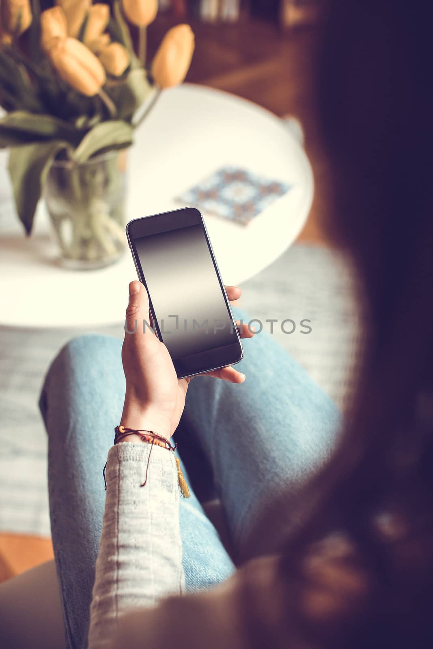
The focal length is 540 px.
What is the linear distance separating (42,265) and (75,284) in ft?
0.25

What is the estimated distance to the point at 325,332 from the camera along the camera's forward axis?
53.9 inches

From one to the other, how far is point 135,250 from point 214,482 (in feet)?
0.99

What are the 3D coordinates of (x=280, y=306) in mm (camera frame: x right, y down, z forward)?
(170, -48, 1431)

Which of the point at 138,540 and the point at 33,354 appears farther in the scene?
the point at 33,354

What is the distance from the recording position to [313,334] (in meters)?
1.38

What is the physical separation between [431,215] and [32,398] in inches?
44.6

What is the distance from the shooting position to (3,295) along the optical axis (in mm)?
766

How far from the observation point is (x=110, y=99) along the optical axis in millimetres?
688

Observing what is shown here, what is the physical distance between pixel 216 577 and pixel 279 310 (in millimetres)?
980

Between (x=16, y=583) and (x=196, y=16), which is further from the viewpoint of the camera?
(x=196, y=16)

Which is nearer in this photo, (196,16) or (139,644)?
(139,644)

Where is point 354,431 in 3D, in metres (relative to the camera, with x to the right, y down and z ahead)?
(0.07, 0.06, 0.29)

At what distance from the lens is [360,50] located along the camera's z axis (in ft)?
0.69

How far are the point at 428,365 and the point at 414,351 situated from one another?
10 mm

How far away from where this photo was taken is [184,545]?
1.65 feet

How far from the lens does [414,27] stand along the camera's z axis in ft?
0.66

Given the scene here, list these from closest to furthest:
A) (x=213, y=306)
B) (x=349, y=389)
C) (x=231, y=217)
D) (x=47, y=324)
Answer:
(x=349, y=389) → (x=213, y=306) → (x=47, y=324) → (x=231, y=217)

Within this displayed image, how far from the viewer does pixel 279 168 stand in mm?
958

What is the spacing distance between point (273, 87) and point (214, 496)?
2.13 metres

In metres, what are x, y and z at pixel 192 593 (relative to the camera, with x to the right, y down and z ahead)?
(-0.02, 0.18, 0.35)

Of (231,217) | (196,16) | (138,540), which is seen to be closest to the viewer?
(138,540)

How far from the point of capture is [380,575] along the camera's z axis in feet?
0.93
